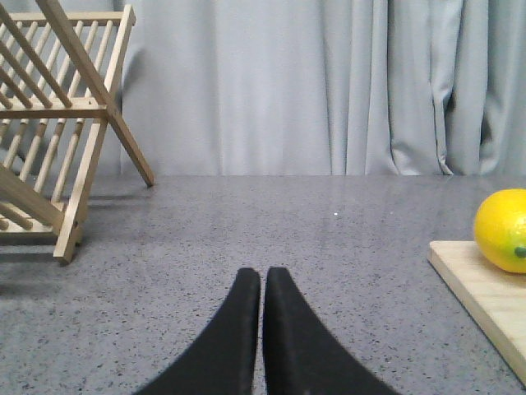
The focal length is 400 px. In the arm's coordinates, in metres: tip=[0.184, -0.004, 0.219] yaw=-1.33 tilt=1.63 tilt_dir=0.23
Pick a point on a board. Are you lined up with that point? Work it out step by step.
Board: pixel (491, 292)
Going straight down, the gripper lands: below the image
Offset right in the image: about 0.171 m
Offset up in the image: about 0.163 m
Image right, in the arm's axes = (cos(yaw), sin(yaw)) = (cos(-1.33), sin(-1.33)) = (0.238, -0.971)
Image up, in the arm's axes = (-sin(yaw), cos(yaw)) = (0.971, 0.238)
Move = offset right * image right + offset up * image up = 0.171 * (0.238, -0.971) + 0.163 * (0.971, 0.238) = (0.199, -0.127) m
Target = tip + move = (0.184, -0.004) + (0.199, -0.127) = (0.383, -0.131) m
Length of the move = sqrt(0.199^2 + (-0.127)^2) = 0.236 m
Lined up (within 0.02 m)? 0.236 >= 0.02, so no
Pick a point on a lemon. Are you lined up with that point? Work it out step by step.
Lemon: pixel (499, 226)
Going straight down, the gripper lands: below the image
Offset right in the image: about 0.185 m
Offset up in the image: about 0.188 m
Image right, in the arm's axes = (cos(yaw), sin(yaw)) = (cos(-1.33), sin(-1.33)) = (0.238, -0.971)
Image up, in the arm's axes = (-sin(yaw), cos(yaw)) = (0.971, 0.238)
Move = offset right * image right + offset up * image up = 0.185 * (0.238, -0.971) + 0.188 * (0.971, 0.238) = (0.227, -0.135) m
Target = tip + move = (0.184, -0.004) + (0.227, -0.135) = (0.411, -0.139) m
Length of the move = sqrt(0.227^2 + (-0.135)^2) = 0.264 m
Lined up (within 0.02 m)? 0.264 >= 0.02, so no
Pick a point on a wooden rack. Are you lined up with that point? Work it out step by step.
Wooden rack: pixel (62, 41)
Going straight down, the gripper lands: below the image
Offset right in the image: about -0.179 m
Offset up in the image: about 0.303 m
Image right, in the arm's axes = (cos(yaw), sin(yaw)) = (cos(-1.33), sin(-1.33)) = (0.238, -0.971)
Image up, in the arm's axes = (-sin(yaw), cos(yaw)) = (0.971, 0.238)
Move = offset right * image right + offset up * image up = -0.179 * (0.238, -0.971) + 0.303 * (0.971, 0.238) = (0.252, 0.246) m
Target = tip + move = (0.184, -0.004) + (0.252, 0.246) = (0.436, 0.242) m
Length of the move = sqrt(0.252^2 + 0.246^2) = 0.352 m
Lined up (within 0.02 m)? 0.352 >= 0.02, so no
